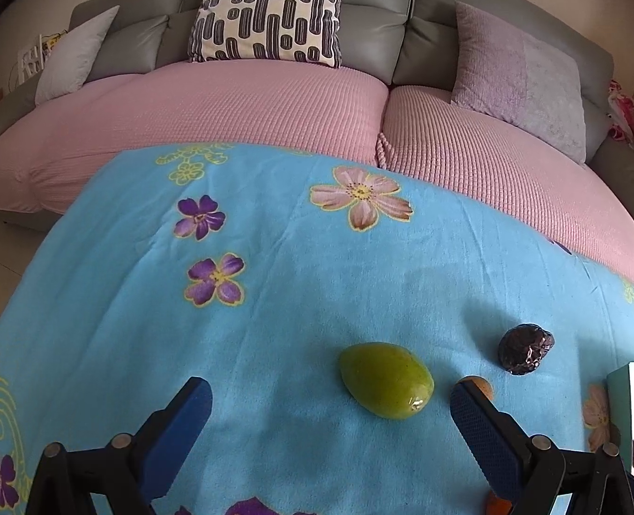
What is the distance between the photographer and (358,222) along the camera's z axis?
22.3 cm

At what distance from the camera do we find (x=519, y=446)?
5.4 cm

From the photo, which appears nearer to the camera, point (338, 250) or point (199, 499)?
point (199, 499)

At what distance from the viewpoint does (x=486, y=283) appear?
7.88 inches

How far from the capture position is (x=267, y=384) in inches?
5.53

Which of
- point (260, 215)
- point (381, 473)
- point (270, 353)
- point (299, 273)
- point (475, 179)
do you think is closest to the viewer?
point (381, 473)

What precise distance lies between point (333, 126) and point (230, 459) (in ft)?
1.26

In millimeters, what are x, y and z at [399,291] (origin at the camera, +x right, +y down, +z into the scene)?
(56, 22, 187)

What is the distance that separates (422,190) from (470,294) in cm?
11.5

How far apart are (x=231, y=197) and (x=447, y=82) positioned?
716mm

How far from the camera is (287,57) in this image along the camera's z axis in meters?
0.55

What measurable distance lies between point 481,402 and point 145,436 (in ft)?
0.37

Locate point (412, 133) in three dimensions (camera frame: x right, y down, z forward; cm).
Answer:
(14.2, -19.5, 39.7)

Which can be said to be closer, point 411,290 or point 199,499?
point 199,499

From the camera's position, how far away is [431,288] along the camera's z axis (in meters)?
0.19

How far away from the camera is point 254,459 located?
114mm

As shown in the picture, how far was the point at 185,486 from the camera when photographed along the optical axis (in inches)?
3.82
